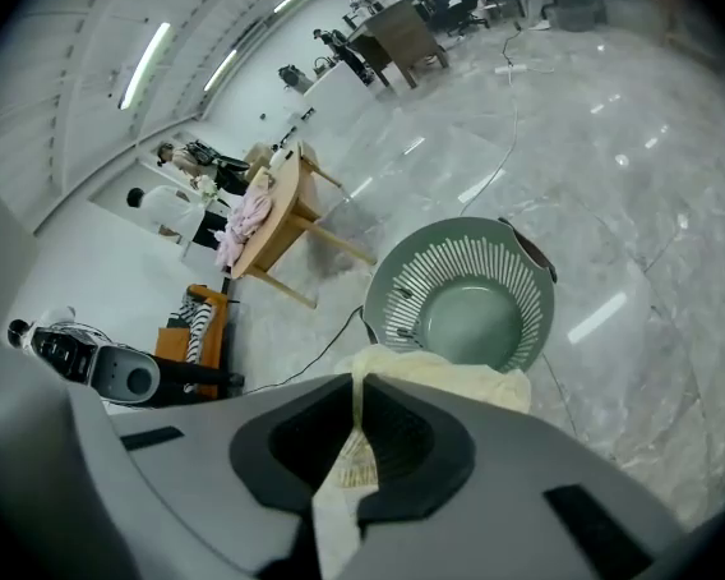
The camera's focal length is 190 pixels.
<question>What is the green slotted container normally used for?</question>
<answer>It is normally used for holding or carrying things such as laundry.</answer>
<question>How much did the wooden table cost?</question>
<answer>Can't tell from the photo.</answer>
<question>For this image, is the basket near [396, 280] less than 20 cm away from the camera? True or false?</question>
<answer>False</answer>
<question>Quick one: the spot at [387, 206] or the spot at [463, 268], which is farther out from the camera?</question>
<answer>The spot at [387, 206]</answer>
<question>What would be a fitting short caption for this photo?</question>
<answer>Robot gripper at work in a bright room</answer>
